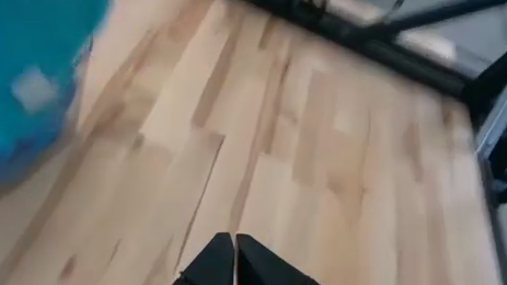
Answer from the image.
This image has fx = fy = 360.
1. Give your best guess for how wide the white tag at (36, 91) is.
2.5 centimeters
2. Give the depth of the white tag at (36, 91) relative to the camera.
24.1 centimeters
